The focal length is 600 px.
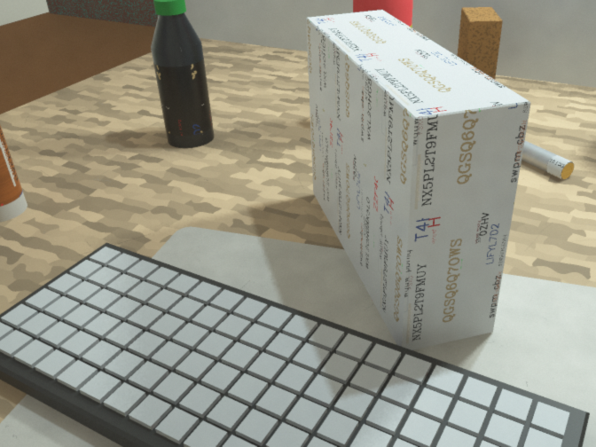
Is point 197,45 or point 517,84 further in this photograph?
point 517,84

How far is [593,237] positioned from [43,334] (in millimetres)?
412

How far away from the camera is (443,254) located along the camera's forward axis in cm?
34.3

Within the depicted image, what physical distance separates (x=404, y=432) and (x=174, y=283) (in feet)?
0.636

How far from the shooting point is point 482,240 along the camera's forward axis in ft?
1.130

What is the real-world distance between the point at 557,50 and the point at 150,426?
0.677 metres

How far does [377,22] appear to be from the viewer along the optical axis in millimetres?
447

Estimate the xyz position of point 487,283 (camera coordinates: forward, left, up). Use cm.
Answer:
(36.3, -11.5, -3.6)

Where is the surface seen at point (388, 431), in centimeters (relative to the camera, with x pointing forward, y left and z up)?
(31.0, -4.7, -10.8)

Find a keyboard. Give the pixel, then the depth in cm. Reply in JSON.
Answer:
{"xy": [239, 370], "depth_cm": 35.3}

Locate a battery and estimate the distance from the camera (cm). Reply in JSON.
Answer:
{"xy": [547, 160], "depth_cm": 55.8}

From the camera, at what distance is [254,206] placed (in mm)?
542

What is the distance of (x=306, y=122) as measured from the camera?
697mm

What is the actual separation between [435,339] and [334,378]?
77 millimetres

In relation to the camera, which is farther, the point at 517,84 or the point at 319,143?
the point at 517,84

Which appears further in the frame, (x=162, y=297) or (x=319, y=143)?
(x=319, y=143)

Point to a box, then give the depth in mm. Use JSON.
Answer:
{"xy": [414, 172], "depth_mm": 309}

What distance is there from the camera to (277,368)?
349 mm

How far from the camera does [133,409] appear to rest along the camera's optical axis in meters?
0.333

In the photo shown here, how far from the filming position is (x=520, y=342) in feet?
1.244
